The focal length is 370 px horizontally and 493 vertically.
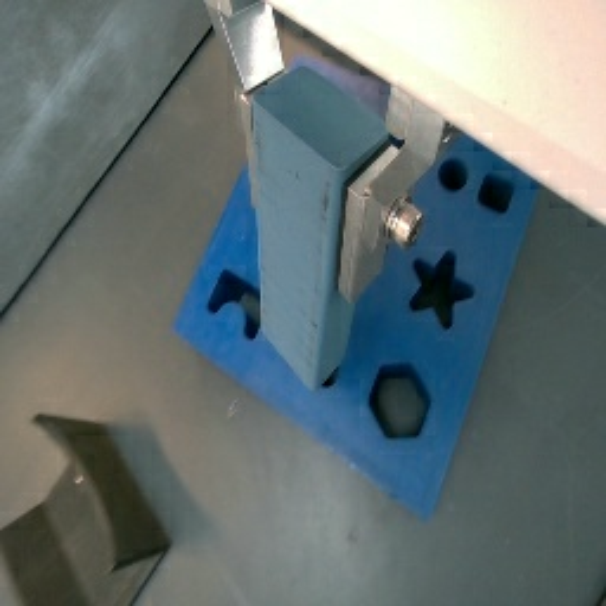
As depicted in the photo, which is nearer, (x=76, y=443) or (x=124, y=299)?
(x=76, y=443)

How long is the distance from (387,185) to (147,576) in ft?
1.094

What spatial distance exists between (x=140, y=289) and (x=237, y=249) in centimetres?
14.0

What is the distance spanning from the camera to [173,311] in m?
0.380

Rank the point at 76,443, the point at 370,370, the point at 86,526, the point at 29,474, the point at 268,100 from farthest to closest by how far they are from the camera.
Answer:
the point at 29,474 → the point at 86,526 → the point at 76,443 → the point at 370,370 → the point at 268,100

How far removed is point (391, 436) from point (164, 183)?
31.7 cm

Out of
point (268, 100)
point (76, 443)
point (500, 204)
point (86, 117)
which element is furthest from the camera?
point (86, 117)

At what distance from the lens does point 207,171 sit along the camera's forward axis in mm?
411

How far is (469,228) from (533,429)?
126 millimetres

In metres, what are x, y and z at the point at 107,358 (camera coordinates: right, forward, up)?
(-0.198, 0.386, -0.044)

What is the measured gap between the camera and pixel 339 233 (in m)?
0.125

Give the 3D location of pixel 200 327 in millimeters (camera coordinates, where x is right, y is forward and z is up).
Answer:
(-81, 312, -16)

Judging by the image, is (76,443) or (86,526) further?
(86,526)

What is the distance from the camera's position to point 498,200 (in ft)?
0.969

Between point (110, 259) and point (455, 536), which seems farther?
point (110, 259)

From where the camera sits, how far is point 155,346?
376 mm

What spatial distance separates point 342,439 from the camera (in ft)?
0.867

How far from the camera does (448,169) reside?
0.986 feet

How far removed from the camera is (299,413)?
0.276 meters

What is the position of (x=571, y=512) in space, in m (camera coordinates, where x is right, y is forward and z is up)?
(0.199, 0.264, -0.114)

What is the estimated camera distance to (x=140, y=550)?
0.288 metres

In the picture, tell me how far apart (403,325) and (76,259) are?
1.217ft

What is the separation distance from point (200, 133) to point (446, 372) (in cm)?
32.9
